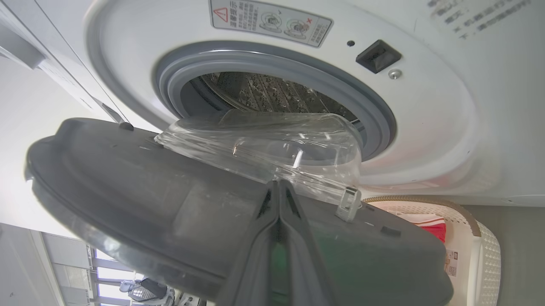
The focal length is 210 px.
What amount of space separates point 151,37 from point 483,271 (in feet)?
1.61

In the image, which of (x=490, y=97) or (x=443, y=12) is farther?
(x=490, y=97)

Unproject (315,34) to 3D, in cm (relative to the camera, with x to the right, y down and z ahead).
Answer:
(3.0, -7.8, 13.6)

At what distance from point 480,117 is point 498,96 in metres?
0.04

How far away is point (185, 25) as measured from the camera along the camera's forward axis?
154 mm

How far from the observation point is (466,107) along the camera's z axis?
0.16 meters

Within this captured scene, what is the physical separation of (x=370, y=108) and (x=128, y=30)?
8.78 inches

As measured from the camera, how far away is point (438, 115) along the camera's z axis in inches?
7.27

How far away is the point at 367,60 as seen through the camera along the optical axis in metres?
0.15

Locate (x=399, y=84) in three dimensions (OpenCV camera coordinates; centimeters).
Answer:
(10.2, -5.4, 16.3)

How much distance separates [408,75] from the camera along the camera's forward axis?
0.15 metres

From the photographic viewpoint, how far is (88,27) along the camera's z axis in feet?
0.54

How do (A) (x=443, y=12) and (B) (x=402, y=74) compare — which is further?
(B) (x=402, y=74)

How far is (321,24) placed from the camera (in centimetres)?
12.8

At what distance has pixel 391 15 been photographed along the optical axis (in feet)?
0.31

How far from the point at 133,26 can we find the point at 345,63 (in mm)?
173

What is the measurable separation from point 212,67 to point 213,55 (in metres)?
0.02

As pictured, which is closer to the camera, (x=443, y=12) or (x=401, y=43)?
(x=443, y=12)

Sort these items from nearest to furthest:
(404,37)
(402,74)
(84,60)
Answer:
(404,37), (402,74), (84,60)

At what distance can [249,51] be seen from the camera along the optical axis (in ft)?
0.55

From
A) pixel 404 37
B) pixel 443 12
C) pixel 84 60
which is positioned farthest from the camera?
pixel 84 60

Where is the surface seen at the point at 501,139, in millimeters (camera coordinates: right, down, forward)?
(207, -11, 176)

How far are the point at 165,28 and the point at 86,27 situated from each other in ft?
0.23
